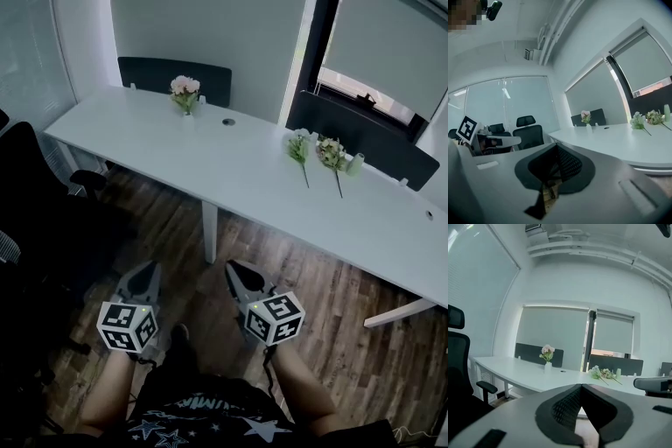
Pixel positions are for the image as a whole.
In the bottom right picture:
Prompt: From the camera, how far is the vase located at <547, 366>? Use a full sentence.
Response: The picture puts the vase located at <547, 366> at a depth of 29.8 inches.

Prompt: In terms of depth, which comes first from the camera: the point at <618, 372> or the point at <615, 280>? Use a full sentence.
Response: Of the two, the point at <618, 372> and the point at <615, 280>, the one nearest the camera is the point at <618, 372>.

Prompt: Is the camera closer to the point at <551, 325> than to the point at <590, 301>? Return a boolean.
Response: False

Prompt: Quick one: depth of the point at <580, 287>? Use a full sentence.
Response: The camera sees the point at <580, 287> at a depth of 47.1 inches.

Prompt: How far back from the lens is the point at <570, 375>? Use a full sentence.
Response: The point at <570, 375> lies at roughly 31.2 inches from the camera.

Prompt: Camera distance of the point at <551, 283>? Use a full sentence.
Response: The estimated depth of the point at <551, 283> from the camera is 52.8 inches.

